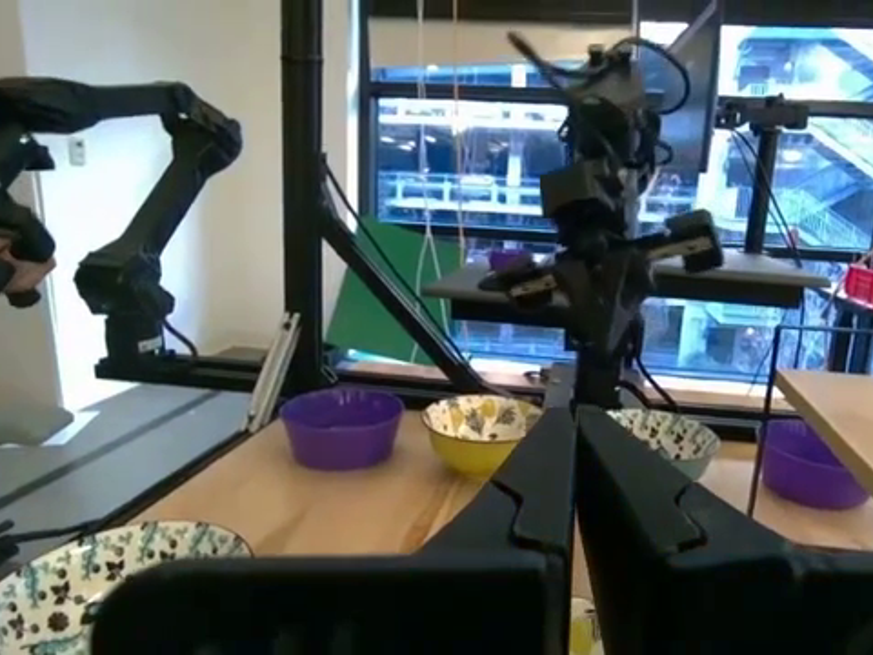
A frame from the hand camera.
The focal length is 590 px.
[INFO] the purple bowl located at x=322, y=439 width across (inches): 4
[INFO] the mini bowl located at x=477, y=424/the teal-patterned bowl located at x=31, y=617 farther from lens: mini bowl
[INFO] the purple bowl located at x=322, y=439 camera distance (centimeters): 55
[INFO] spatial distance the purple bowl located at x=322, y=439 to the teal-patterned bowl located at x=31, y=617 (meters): 0.26
